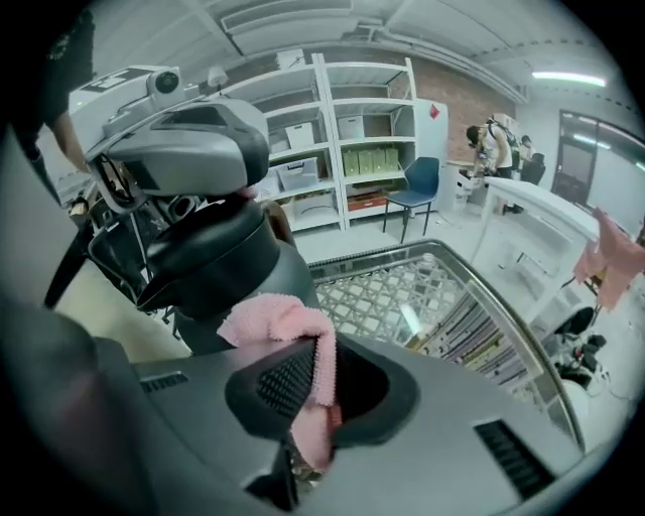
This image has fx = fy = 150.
The surface at (355, 321) sits 0.8 ft from the camera.
The surface at (340, 239) sits 5.8 ft from the camera.
From the lens, the surface at (396, 183) is about 6.8 ft away.
The 3D distance between the surface at (378, 205) and the surface at (396, 183) comes to 1.9 ft.
